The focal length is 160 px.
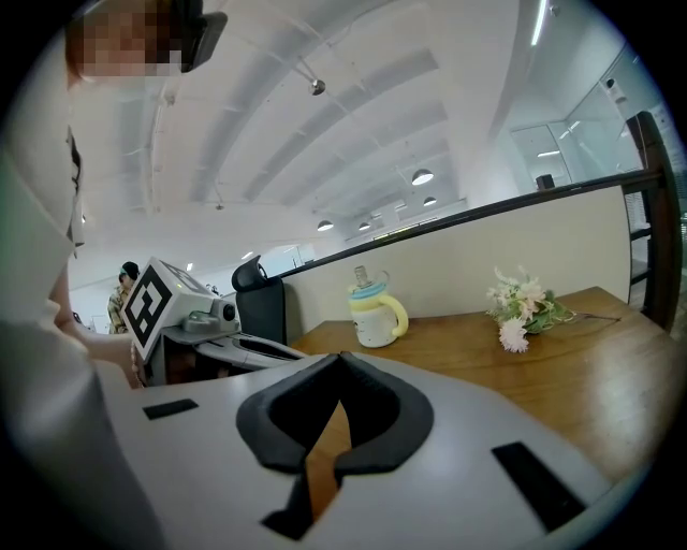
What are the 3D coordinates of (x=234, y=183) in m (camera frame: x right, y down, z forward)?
(-2.587, -2.151, 3.177)

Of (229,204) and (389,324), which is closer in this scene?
(389,324)

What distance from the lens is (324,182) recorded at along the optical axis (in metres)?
4.26

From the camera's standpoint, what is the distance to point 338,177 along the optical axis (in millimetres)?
4202

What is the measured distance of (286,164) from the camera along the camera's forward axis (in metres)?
3.29

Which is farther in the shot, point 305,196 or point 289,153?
point 305,196

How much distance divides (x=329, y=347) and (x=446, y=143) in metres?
5.20

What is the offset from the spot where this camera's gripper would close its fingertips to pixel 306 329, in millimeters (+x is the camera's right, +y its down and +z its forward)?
(-187, 251, 729)

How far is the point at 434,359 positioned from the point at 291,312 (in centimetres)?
76.8

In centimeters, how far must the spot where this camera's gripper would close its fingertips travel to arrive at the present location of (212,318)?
11.8

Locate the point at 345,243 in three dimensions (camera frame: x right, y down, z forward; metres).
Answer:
(0.095, -1.109, 6.013)

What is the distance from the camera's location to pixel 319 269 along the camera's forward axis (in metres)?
0.71

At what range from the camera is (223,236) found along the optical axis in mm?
3935

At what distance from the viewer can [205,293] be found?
146 mm

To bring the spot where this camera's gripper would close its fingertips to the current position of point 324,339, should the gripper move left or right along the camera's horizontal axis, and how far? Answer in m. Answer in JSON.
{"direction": "left", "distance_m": 0.057}

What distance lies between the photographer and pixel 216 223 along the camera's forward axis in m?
3.67

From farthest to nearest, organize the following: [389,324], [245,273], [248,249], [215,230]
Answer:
[248,249] → [215,230] → [245,273] → [389,324]

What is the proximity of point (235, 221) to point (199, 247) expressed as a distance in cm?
125.0

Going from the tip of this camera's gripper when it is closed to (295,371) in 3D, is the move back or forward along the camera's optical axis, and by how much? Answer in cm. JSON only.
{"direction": "back", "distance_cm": 3.1}

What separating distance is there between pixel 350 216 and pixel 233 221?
12.807 ft

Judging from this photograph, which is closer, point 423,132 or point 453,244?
point 453,244

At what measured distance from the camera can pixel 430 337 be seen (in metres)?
0.36

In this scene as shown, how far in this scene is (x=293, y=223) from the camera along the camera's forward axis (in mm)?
5316

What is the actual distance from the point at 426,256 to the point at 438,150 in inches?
194.46

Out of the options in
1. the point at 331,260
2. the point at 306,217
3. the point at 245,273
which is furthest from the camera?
the point at 306,217

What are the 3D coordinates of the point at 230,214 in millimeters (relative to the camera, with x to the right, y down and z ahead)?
(-3161, -1649, 3895)

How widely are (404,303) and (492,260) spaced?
29.8 cm
